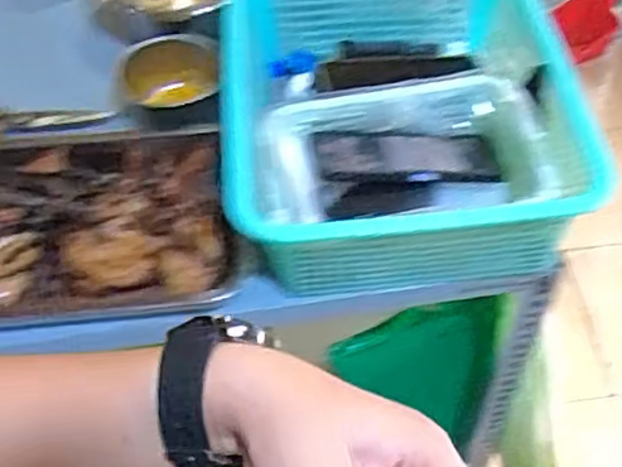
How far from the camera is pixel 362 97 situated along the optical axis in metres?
0.692

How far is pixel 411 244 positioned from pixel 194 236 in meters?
0.192

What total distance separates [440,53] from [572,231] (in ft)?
3.678

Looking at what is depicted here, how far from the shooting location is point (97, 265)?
0.674m

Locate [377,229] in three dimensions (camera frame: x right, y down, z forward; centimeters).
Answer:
(5.0, -0.3, 56.1)

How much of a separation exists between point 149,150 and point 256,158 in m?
0.144

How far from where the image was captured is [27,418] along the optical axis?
34.7 centimetres

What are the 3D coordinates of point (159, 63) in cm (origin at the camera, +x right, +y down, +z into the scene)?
(-15.5, -17.5, 82.2)

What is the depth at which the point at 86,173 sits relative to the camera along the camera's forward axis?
27.82 inches

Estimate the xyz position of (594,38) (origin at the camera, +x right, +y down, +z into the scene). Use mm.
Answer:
(844, -578, 2218)

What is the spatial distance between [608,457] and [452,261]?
39.46 inches

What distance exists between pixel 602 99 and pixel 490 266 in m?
2.035

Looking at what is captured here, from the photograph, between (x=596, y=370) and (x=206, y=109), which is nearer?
(x=206, y=109)

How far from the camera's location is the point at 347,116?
0.693m

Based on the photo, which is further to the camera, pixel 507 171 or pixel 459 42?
pixel 459 42

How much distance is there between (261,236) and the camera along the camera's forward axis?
0.558 meters

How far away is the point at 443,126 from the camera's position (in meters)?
0.697

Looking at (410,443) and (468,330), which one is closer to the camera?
(410,443)

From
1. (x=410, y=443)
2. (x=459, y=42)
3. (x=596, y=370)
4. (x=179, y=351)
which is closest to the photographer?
(x=410, y=443)

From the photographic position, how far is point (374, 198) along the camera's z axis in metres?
0.655

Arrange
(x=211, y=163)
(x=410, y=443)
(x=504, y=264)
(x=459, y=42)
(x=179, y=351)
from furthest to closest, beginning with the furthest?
(x=459, y=42)
(x=211, y=163)
(x=504, y=264)
(x=179, y=351)
(x=410, y=443)

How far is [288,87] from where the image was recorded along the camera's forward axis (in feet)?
2.613

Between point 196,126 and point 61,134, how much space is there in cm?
13.8
